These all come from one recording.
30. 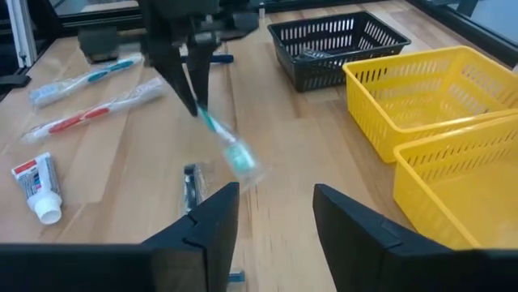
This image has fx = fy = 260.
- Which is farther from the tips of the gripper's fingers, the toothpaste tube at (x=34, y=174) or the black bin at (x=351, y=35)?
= black bin
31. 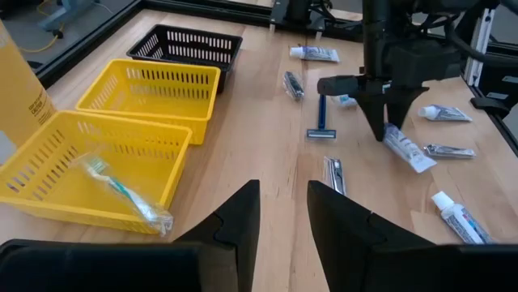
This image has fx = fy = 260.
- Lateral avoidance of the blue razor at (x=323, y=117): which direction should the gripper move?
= left
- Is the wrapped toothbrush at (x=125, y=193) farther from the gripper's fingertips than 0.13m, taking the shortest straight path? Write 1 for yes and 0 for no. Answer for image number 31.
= 1
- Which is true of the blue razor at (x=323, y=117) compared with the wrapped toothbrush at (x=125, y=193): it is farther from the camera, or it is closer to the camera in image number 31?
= farther
